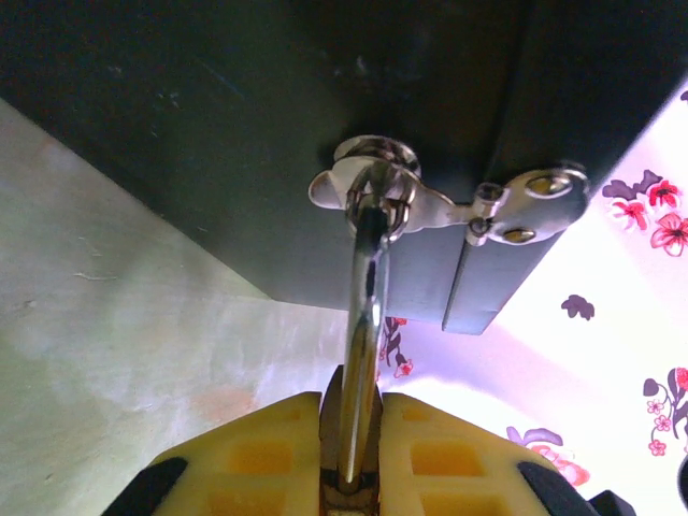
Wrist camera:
From the camera's point of view, is the spot at pixel x=619, y=482 or the clasp @ x=452, y=205 farther away?
spot at pixel x=619, y=482
The spot at pixel x=47, y=182 or the spot at pixel x=589, y=226: which one is farther away from the camera?
spot at pixel x=589, y=226
How distant is the spot at pixel x=589, y=226 from the clasp @ x=452, y=205? I need it in cm.
60.5
Figure out the depth difference between the spot at pixel x=673, y=189 and the closer spot at pixel x=447, y=237
I need it in cm.
47.7
Tell me how far into the scene the spot at pixel x=237, y=132 sits, measured from the camera. I need it in cm.
6.1
The spot at pixel x=338, y=89 is how far from the camera? I need it in cm.
5.0
Quick check: how far is the spot at pixel x=447, y=237 from the spot at pixel x=673, y=189? I need it in cm.
64.2
